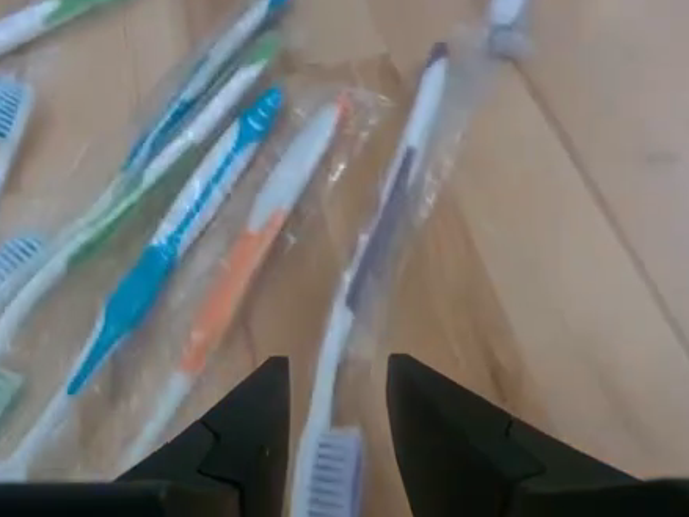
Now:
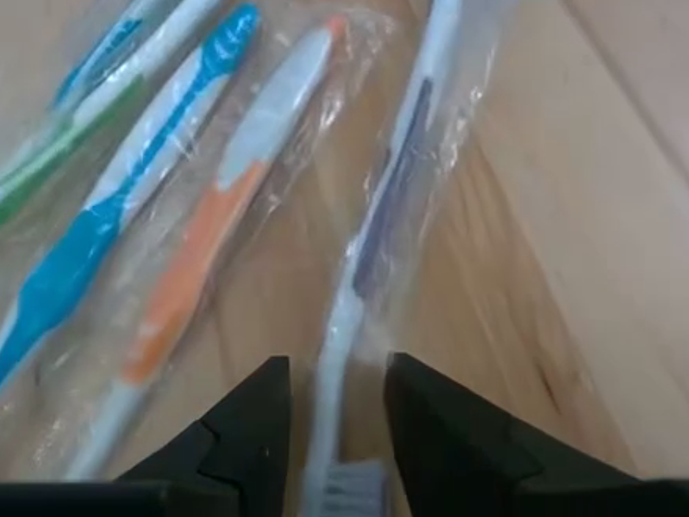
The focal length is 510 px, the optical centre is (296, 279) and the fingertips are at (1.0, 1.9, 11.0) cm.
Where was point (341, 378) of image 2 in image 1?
[334, 372]
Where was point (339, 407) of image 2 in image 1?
[331, 396]
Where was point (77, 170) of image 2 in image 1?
[145, 215]
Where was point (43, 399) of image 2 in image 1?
[121, 384]
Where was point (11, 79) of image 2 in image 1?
[95, 144]
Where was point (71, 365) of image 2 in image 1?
[142, 359]
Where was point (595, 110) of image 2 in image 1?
[546, 173]
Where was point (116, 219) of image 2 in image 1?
[174, 252]
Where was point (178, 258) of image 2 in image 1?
[219, 283]
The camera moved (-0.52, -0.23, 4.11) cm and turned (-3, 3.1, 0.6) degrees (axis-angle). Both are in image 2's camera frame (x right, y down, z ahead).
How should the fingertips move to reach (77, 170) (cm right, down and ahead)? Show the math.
Match in image 1: (145, 215)
Lens distortion: small
Without the rotation = (145, 215) rotated by (3, -3.1, -0.6) degrees = (112, 188)
Parallax in x = 112 - 77 = 35 px
Pixels from centre = 112 - 296 = -184 px
Depth = (focal length * move right - pixels from centre * move ahead) / parallax = (510 * (-0.52) - (-184) * 4.11) / 35 = (-265.2 - (-756.24)) / 35 = 491.04 / 35 = 14.0 cm
Right of the camera = (x - centre x) * depth / focal length = (77 - 296) * 14.0 / 510 = -6.0 cm
Down from the camera = (y - centre y) * depth / focal length = (170 - 279) * 14.0 / 510 = -3.0 cm
From the fingertips = (right, down, depth) - fingertips = (-6.0, -3.0, 14.0) - (1.0, 1.9, 11.0) = (-7.0, -4.9, 3.0) cm
Between the fingers? no
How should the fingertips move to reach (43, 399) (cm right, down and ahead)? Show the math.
Match in image 1: (121, 384)
Lens distortion: small
Without the rotation = (121, 384) rotated by (3, -3.1, -0.6) degrees = (92, 360)
Parallax in x = 92 - 43 = 49 px
Pixels from centre = 92 - 296 = -204 px
Depth = (focal length * move right - pixels from centre * move ahead) / parallax = (510 * (-0.52) - (-204) * 4.11) / 49 = (-265.2 - (-838.44)) / 49 = 573.24 / 49 = 11.7 cm
Right of the camera = (x - centre x) * depth / focal length = (43 - 296) * 11.7 / 510 = -5.8 cm
Down from the camera = (y - centre y) * depth / focal length = (399 - 279) * 11.7 / 510 = 2.8 cm
From the fingertips = (right, down, depth) - fingertips = (-5.8, 2.8, 11.7) - (1.0, 1.9, 11.0) = (-6.8, 0.9, 0.7) cm
Between the fingers? no
